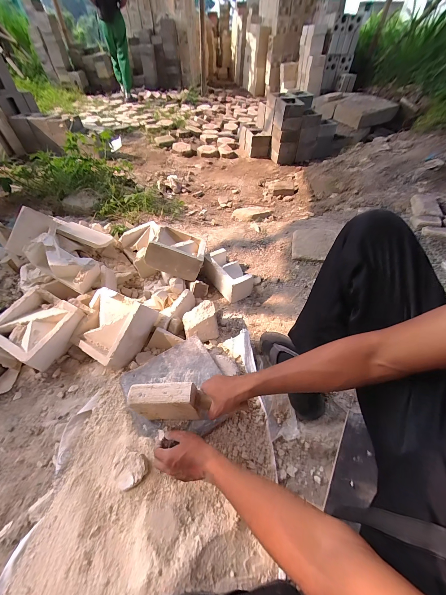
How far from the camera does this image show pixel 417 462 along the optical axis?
1.039 feet

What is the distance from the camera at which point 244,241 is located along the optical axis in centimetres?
117.6

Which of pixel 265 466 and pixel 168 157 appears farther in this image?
pixel 168 157

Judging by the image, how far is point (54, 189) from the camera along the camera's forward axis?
1.397 m

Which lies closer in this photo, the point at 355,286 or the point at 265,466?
the point at 355,286

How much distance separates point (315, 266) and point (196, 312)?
1.809 feet

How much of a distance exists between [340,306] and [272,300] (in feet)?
1.423

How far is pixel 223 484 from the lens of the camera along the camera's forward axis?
14.95 inches

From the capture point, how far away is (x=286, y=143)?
225.7 centimetres

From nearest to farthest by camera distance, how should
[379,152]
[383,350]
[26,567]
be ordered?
[383,350] < [26,567] < [379,152]

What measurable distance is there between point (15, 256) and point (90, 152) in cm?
97.1

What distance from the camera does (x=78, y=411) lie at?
64.8 centimetres

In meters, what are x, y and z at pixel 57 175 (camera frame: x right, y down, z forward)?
(-0.936, -0.692, 1.368)

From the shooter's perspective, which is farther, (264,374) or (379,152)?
(379,152)

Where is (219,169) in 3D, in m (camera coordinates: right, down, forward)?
(-0.032, -1.249, 2.367)

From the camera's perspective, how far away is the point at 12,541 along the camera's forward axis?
0.501m

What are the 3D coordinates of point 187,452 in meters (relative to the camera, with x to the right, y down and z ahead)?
(-0.066, 0.288, 0.448)

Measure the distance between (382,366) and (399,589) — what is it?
0.235 metres

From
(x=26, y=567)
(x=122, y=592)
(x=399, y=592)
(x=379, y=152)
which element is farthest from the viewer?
(x=379, y=152)

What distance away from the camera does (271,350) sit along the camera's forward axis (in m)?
0.729

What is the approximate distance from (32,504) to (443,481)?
29.75 inches

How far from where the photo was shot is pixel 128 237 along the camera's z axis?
3.498 ft

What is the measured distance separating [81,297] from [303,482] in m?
0.852
